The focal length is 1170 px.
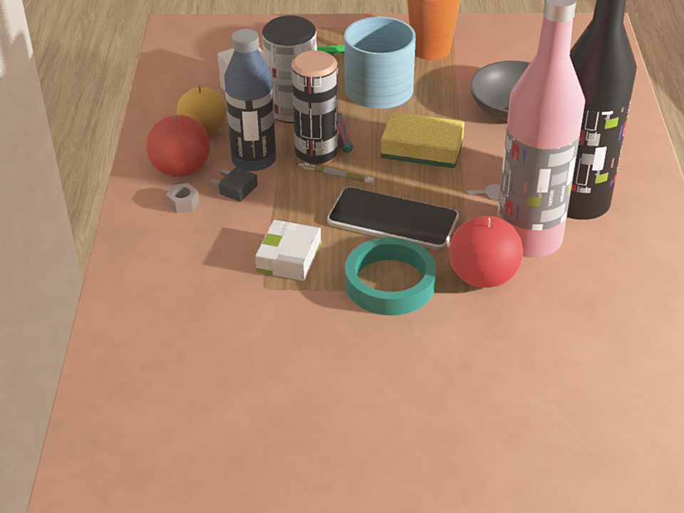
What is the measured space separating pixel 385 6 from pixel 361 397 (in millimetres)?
2137

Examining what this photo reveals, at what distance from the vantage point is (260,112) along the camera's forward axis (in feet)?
4.46

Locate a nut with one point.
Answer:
(182, 198)

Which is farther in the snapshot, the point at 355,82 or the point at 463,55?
the point at 463,55

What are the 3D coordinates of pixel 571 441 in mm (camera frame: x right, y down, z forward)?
(217, 175, 1101)

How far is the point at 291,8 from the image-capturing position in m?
3.12

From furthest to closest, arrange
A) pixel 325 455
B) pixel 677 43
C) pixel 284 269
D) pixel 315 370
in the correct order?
pixel 677 43 > pixel 284 269 > pixel 315 370 > pixel 325 455

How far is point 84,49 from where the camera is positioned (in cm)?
297.0

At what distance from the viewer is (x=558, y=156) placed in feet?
3.94

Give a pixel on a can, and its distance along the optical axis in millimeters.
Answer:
[315, 107], 1357 millimeters

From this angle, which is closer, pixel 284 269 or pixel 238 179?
pixel 284 269

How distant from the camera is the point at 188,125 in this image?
4.491 feet

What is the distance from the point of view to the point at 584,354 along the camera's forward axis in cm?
118.4

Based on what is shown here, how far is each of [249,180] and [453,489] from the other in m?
0.48

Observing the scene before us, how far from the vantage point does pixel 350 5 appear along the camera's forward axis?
312.3 centimetres

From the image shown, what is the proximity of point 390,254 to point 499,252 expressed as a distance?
0.439 feet

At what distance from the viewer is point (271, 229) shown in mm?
1293

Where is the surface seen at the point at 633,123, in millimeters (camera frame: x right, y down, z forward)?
(370, -169, 1479)

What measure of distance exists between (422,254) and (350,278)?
0.09 meters
